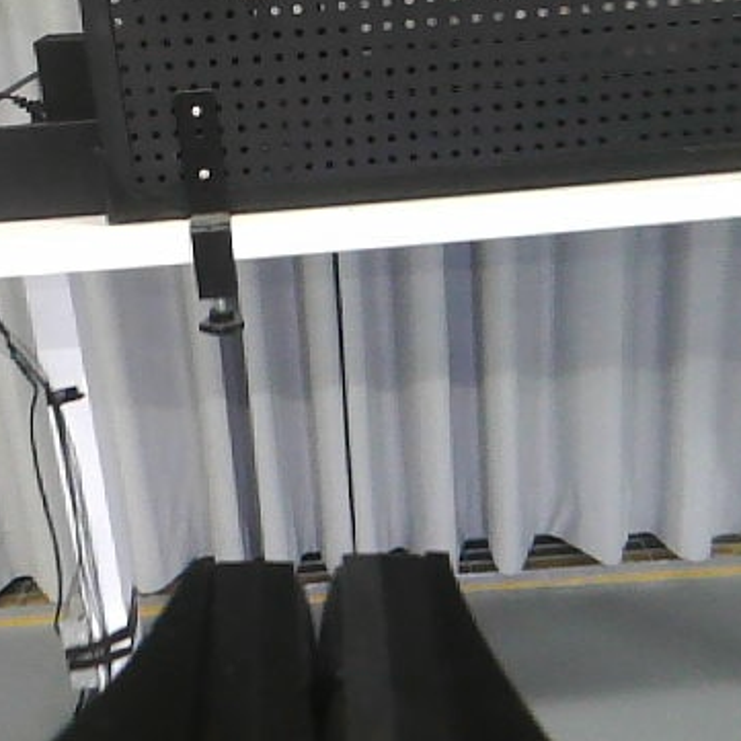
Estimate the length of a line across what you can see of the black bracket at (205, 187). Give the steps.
Real size ≈ 18.2 cm
Endpoints: (194, 92), (222, 334)
Apparent size = √((222 − 194)² + (334 − 92)²) = 244 px
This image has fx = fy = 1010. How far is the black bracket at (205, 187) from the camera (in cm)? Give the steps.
Depth = focal length × real size ÷ apparent size = 1010 × 18.2 ÷ 244 = 75.3 cm
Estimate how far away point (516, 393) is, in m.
1.60
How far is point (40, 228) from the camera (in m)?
0.79
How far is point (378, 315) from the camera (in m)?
1.54
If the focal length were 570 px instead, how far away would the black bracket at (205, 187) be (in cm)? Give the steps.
Depth = focal length × real size ÷ apparent size = 570 × 18.2 ÷ 244 = 42.5 cm
